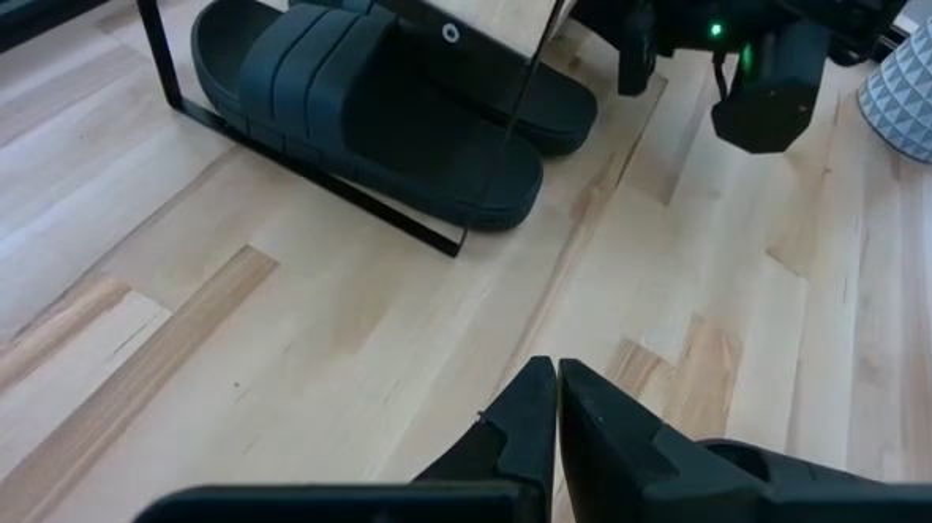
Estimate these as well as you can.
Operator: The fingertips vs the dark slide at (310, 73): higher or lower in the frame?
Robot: The fingertips are lower in the frame.
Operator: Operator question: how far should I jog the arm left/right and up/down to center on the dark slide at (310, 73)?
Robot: Move the gripper 123 millimetres left and 72 millimetres up.
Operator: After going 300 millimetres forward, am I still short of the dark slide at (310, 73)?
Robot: no
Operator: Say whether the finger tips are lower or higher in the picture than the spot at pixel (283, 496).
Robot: In the picture, the finger tips appear higher than the spot at pixel (283, 496).
